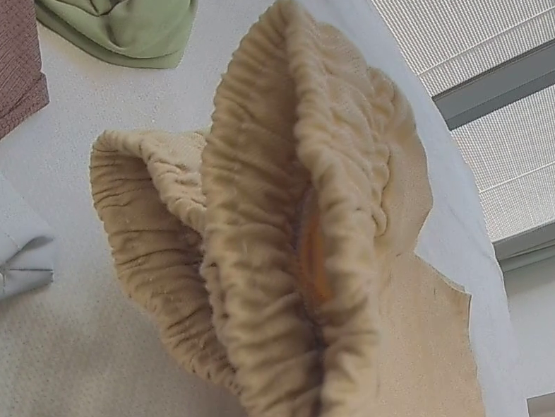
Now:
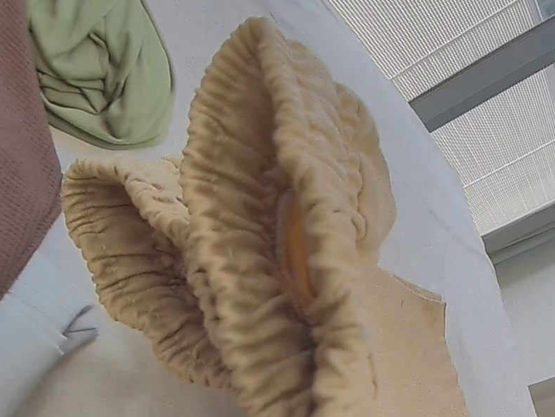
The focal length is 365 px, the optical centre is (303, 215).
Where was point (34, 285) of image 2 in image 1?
out of view
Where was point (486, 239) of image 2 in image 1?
[496, 246]
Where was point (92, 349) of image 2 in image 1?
[43, 300]
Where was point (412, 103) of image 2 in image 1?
[434, 99]
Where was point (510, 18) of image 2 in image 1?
[535, 28]
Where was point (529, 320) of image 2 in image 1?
[527, 335]
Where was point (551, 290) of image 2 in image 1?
[551, 307]
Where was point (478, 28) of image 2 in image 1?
[504, 32]
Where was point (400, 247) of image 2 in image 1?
[417, 239]
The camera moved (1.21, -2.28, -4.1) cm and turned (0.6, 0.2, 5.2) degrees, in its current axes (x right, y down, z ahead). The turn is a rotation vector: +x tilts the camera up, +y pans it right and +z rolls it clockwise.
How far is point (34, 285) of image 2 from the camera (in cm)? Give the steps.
In image 1: out of view, so can't triangulate
Estimated depth: about 11.8 cm
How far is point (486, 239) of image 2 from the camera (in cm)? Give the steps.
In image 1: (496, 246)
Lens distortion: too large to triangulate
Estimated depth: about 193.0 cm
